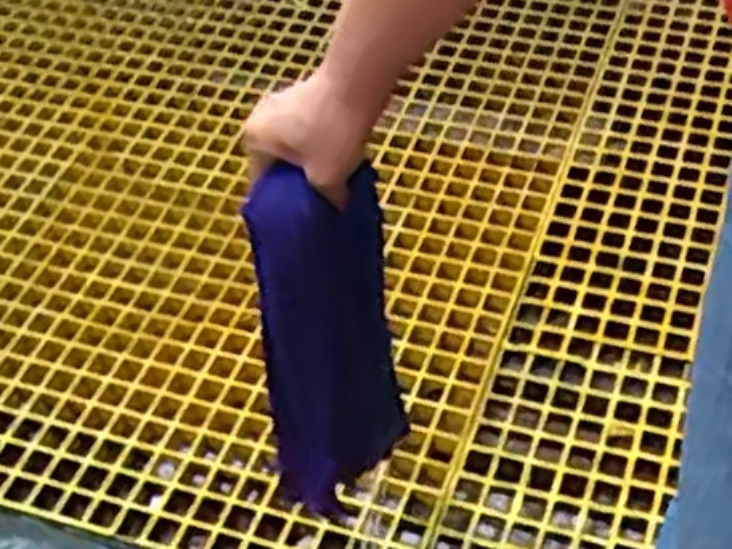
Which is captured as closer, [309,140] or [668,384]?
[309,140]

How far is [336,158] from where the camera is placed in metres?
0.66

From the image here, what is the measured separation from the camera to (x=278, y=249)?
693 millimetres

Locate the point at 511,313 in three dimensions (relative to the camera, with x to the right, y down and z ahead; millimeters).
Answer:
(196, 53, 1505)

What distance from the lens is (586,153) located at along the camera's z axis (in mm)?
1705

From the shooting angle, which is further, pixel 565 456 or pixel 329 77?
pixel 565 456

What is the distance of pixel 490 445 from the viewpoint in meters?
1.38

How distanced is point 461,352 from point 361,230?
0.73 meters

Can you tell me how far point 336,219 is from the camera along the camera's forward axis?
2.376ft

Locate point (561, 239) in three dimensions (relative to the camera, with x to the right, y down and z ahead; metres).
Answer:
(0.280, -0.049, 1.594)

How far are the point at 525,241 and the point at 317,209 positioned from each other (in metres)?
0.94

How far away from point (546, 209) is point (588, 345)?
261mm

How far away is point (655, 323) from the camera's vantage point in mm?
1476

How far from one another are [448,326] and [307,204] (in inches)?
32.55

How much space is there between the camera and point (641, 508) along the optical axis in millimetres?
1300

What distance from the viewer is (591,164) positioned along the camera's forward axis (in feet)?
5.54

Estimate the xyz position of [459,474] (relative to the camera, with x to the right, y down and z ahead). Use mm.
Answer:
(114, 242, 1357)

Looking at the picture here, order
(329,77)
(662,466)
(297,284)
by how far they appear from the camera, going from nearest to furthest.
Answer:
1. (329,77)
2. (297,284)
3. (662,466)

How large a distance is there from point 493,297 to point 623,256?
199 millimetres

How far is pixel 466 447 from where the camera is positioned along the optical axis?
54.26 inches

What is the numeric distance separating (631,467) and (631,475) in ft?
0.03

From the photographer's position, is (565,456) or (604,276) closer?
(565,456)

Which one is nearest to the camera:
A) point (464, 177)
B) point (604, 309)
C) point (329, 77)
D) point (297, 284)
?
point (329, 77)
